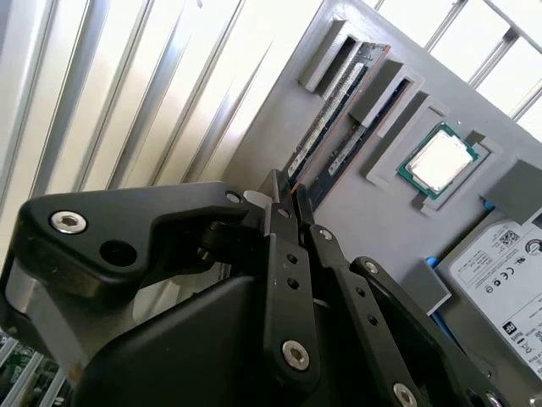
Query: the spot at pixel (294, 315) or the spot at pixel (217, 128) nearer to camera
Result: the spot at pixel (294, 315)
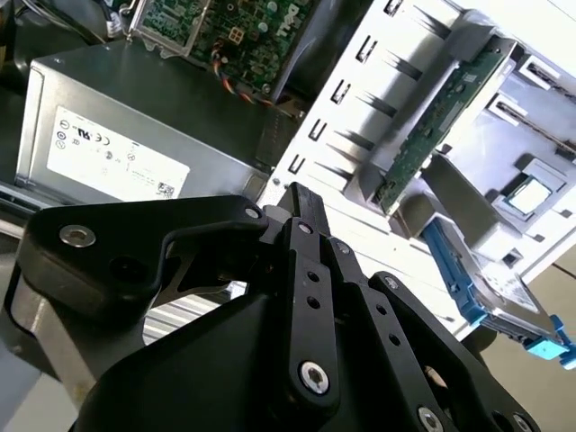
Query: the spot at pixel (380, 353) or the spot at pixel (454, 241) nearer to camera
Result: the spot at pixel (380, 353)
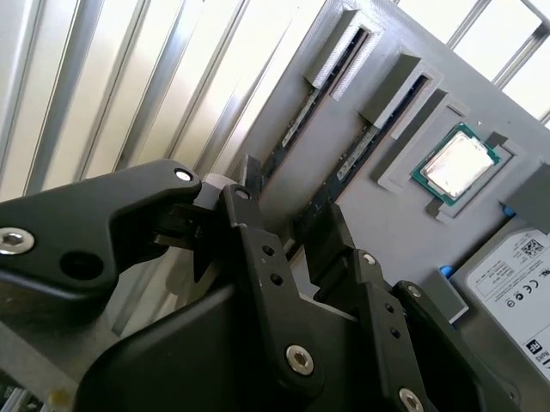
Query: the spot at pixel (480, 376) or the spot at pixel (424, 200) nearer to camera
Result: the spot at pixel (480, 376)
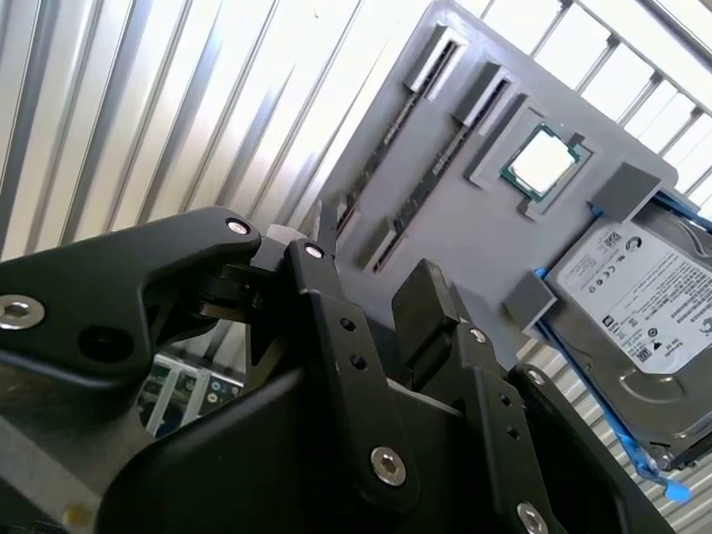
Query: the spot at pixel (624, 56) or the spot at pixel (49, 319) nearer to camera
Result: the spot at pixel (49, 319)
